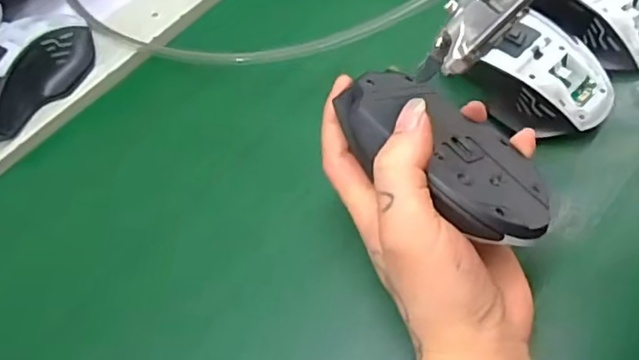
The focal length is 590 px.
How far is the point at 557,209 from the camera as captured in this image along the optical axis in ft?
1.134

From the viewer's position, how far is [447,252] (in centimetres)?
23.4

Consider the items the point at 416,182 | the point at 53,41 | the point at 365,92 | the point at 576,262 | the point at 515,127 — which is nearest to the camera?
the point at 416,182

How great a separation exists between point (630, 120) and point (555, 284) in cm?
12.3

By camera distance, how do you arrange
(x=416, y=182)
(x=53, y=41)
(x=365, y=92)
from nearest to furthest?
(x=416, y=182) → (x=365, y=92) → (x=53, y=41)

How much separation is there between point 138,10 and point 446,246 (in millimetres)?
342

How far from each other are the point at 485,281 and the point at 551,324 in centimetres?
9.8

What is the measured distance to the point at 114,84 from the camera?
1.439ft

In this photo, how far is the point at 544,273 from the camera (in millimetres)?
328

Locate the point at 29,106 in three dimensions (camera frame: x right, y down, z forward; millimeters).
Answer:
(-195, -52, 429)

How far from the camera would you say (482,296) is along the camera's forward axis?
0.789 feet

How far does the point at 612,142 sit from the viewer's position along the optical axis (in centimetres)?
35.6

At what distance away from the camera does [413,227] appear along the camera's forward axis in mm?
232

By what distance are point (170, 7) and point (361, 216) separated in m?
0.274

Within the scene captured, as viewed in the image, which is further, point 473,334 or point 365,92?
point 365,92

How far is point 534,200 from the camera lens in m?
0.259

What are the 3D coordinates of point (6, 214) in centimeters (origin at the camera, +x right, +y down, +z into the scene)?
(-19.7, 2.0, 41.0)

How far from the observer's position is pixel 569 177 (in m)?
0.351

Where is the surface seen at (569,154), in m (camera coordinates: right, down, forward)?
(0.160, -0.016, 0.355)

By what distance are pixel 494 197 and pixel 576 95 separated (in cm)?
15.7

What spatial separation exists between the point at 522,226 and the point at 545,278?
0.103 metres

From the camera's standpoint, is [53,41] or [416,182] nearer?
[416,182]

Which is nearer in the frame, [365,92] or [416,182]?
[416,182]
